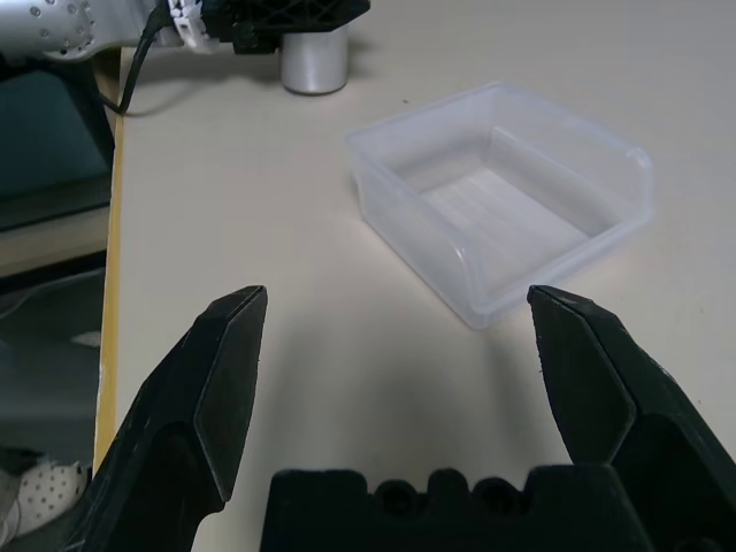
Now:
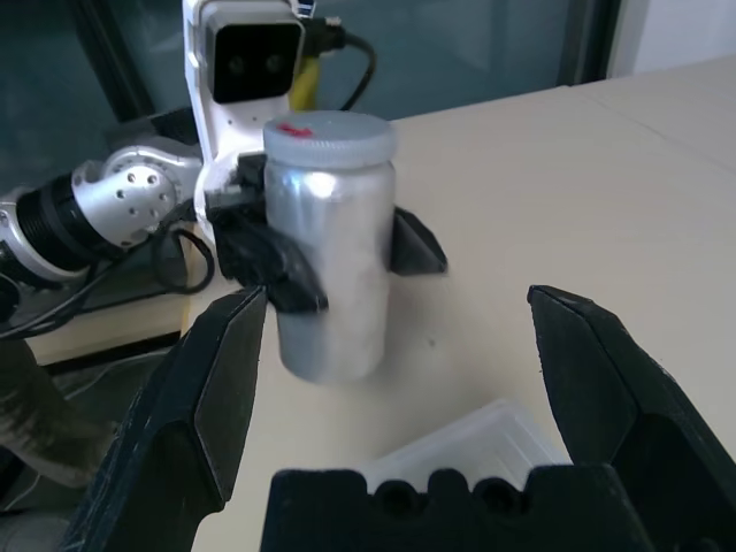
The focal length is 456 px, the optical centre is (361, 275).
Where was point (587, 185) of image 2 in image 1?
out of view
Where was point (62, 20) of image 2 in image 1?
out of view
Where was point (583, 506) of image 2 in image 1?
on the gripper
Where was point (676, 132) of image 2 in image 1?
out of view
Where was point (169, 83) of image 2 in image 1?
out of view
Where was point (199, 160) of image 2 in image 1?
out of view
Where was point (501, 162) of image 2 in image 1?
out of view
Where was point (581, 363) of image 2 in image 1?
on the gripper
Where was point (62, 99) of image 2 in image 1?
out of view
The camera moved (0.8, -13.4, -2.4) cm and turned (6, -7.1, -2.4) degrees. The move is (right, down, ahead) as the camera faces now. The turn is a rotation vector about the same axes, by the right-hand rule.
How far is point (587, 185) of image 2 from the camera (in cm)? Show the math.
Match in image 1: out of view, so can't triangulate
Depth ≈ 48.4 cm
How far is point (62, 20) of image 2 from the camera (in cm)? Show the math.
Match in image 1: out of view, so can't triangulate
Depth ≈ 78.7 cm
